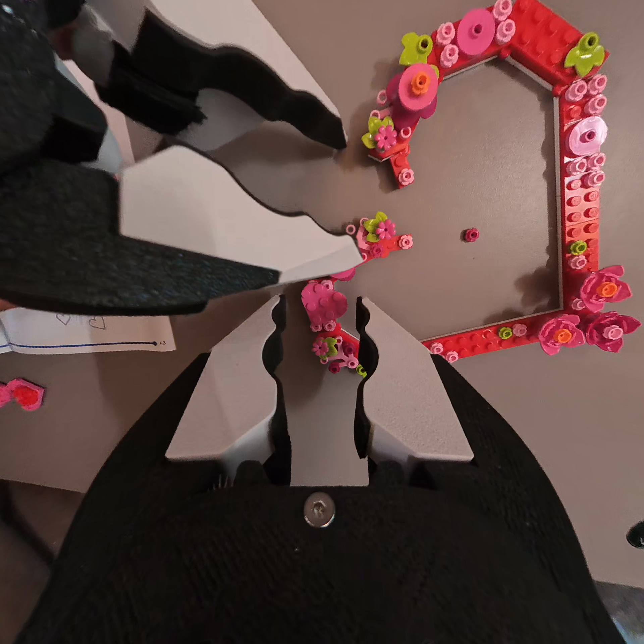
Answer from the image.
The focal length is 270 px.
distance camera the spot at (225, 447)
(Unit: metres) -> 0.064 m
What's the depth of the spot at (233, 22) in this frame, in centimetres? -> 7.6 cm
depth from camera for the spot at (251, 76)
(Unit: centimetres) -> 8.6 cm
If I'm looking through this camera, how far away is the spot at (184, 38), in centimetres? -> 6.6 cm
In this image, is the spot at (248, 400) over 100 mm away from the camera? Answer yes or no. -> No
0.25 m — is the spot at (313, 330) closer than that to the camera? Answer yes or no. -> Yes
